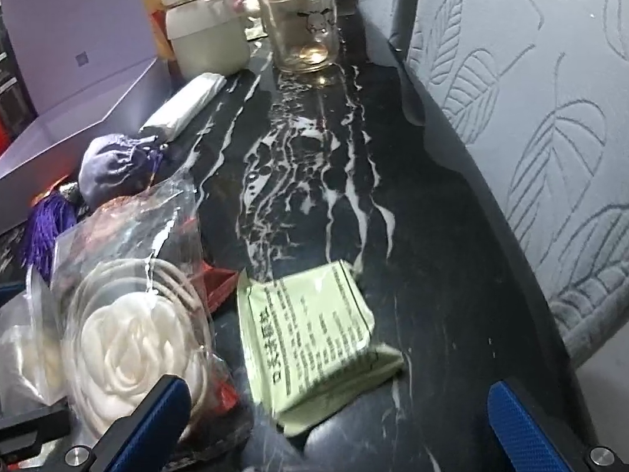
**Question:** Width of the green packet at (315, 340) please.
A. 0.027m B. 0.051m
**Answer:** B

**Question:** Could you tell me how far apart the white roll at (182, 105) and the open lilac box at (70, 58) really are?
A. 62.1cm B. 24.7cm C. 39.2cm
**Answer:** B

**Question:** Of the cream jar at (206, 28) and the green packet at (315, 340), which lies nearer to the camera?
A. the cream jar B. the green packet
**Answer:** B

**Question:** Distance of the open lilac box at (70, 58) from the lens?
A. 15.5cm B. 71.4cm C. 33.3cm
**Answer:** C

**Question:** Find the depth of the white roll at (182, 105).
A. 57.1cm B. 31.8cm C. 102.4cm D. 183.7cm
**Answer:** B

